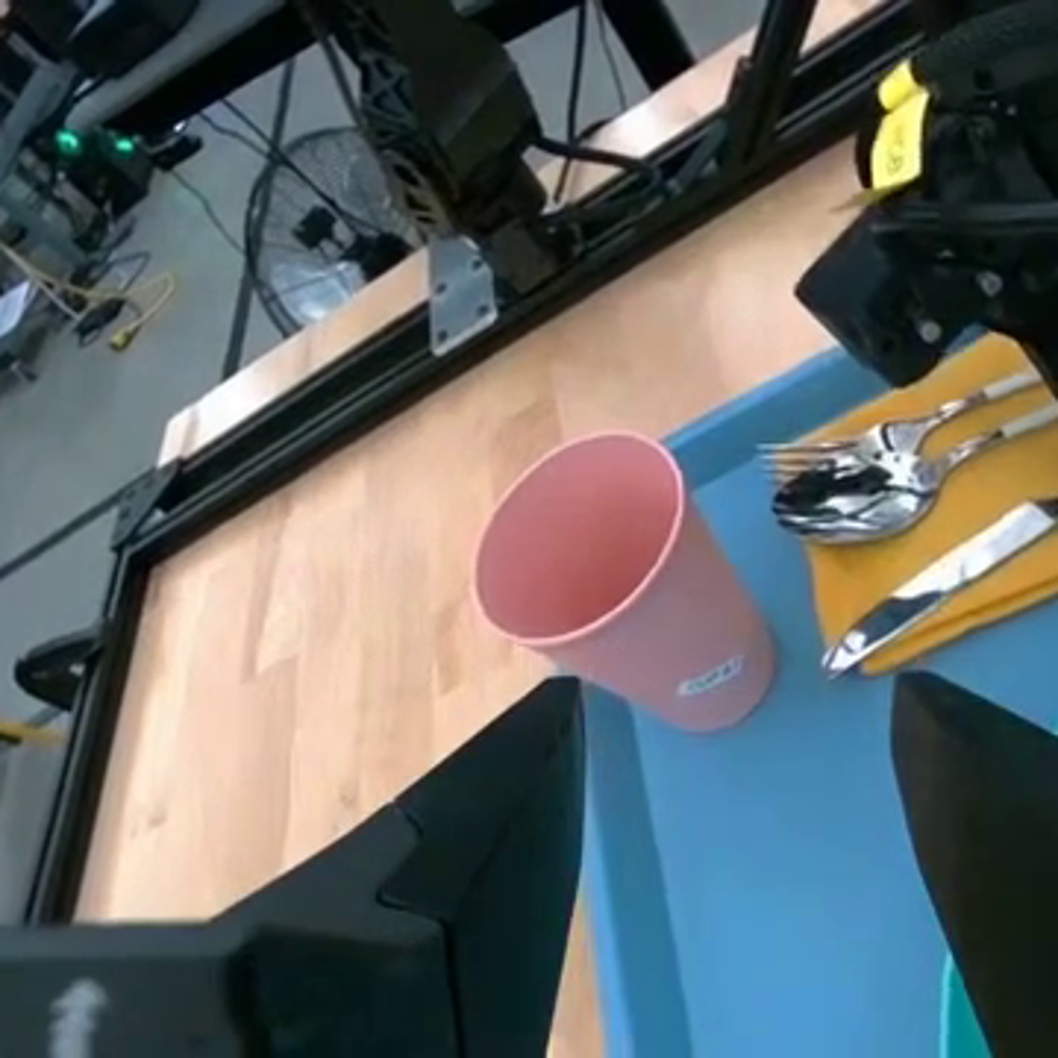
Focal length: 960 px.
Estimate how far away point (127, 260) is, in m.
3.98
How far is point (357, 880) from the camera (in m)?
0.06
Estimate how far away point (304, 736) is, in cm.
50.1
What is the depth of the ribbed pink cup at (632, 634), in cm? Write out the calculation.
Physical span ≈ 11.1 cm
Endpoints: (539, 466), (684, 728)
Apparent span = √((684 - 539)² + (728 - 466)²) = 299 px
Distance from the camera = focal length · physical span / apparent span = 960 · 11.1 / 299 = 35.6 cm
